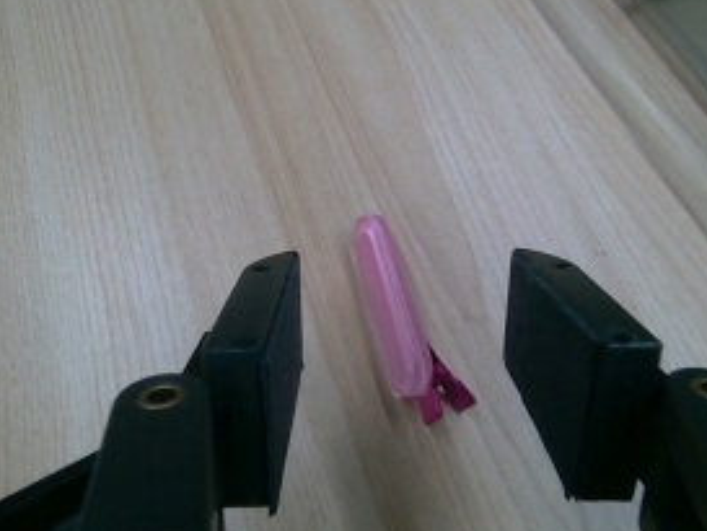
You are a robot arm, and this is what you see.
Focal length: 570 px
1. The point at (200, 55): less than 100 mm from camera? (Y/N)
N
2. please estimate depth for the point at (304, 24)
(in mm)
Around 183 mm.
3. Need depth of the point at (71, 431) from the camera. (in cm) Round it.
Approximately 13 cm.
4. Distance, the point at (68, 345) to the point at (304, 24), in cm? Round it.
Around 12 cm, point to point.
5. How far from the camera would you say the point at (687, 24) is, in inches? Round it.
It's about 7 in away.
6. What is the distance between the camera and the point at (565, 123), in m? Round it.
Approximately 0.17 m.
